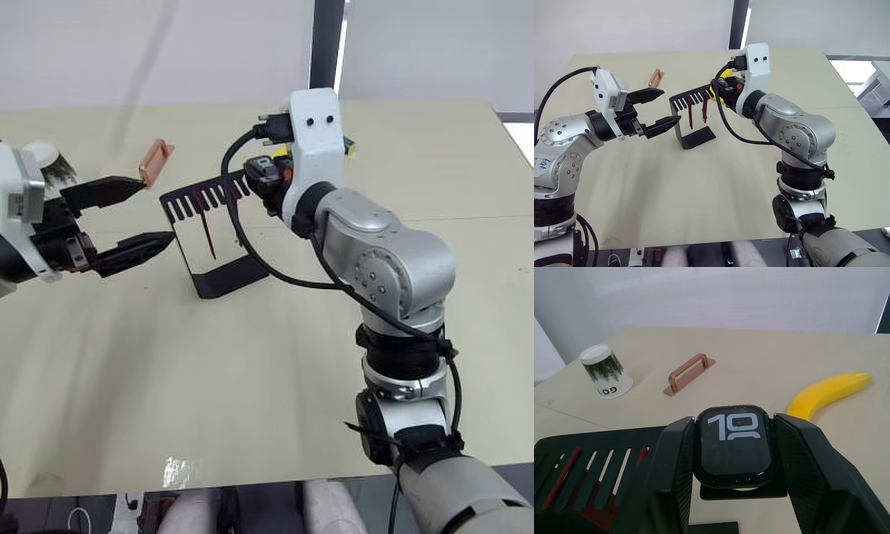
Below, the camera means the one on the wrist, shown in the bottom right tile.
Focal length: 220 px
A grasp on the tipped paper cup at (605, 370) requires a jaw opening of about 6 cm.
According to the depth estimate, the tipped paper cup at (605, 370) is 43 cm from the camera.
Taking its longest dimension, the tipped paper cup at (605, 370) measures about 11 cm.
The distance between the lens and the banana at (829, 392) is 32 cm.
